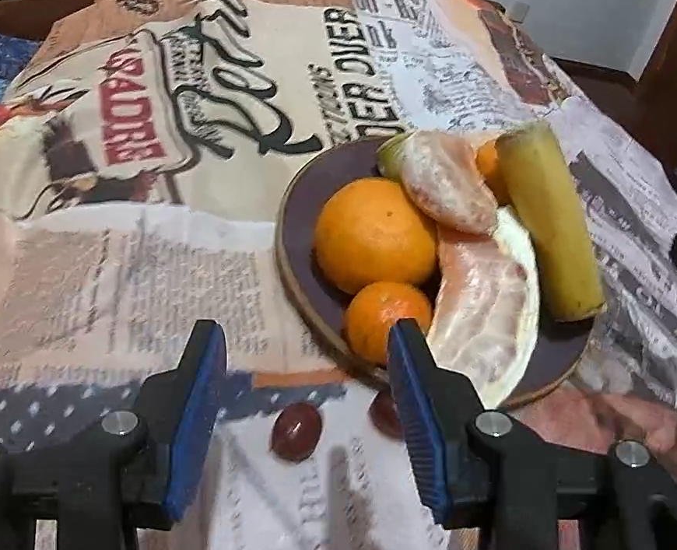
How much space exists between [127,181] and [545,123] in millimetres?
233

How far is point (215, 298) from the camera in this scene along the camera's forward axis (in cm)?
22.5

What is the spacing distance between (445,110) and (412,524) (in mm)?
344

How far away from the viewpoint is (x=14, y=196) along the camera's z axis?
240 millimetres

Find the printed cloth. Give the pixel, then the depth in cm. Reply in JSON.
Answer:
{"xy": [75, 255], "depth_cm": 21.7}

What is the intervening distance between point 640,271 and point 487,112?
0.19 metres

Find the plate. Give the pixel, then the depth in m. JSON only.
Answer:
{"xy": [300, 255], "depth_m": 0.240}

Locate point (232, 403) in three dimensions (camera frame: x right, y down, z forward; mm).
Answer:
(-44, 55, 194)

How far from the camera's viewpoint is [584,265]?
22.9 cm

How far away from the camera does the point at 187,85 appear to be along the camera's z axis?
1.129ft

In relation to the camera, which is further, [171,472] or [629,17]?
[629,17]

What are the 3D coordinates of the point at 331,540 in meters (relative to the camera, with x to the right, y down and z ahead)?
(-0.001, 0.104, 0.167)

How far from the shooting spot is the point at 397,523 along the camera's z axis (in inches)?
6.93

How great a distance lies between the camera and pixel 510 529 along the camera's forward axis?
58 millimetres

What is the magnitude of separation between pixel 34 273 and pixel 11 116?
5.67 inches

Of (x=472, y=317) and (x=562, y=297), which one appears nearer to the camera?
(x=472, y=317)

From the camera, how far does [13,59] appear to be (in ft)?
2.07

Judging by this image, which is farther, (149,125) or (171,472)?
(149,125)

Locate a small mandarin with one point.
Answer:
(386,320)

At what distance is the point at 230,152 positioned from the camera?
291 mm

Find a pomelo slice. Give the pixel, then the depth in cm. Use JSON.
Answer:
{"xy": [486, 300], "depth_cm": 20.8}
